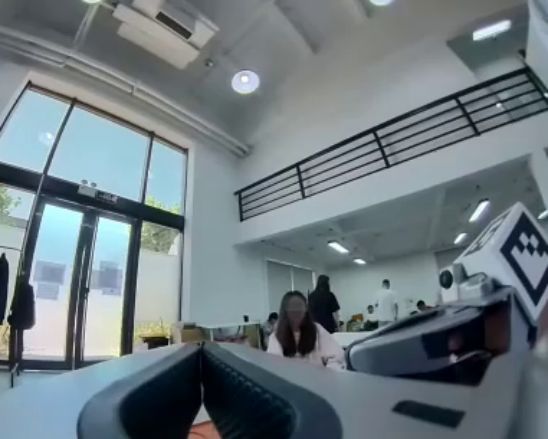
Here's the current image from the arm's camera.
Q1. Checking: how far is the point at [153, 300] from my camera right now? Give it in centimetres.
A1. Maybe 287.4 centimetres.

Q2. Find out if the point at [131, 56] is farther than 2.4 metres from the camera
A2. yes

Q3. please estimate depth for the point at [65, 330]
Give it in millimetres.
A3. Somewhere near 1679 millimetres.

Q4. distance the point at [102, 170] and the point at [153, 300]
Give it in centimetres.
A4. 230.0 centimetres

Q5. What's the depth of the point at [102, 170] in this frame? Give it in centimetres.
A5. The depth is 271.4 centimetres.

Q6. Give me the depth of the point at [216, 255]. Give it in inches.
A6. It's 155.5 inches away.

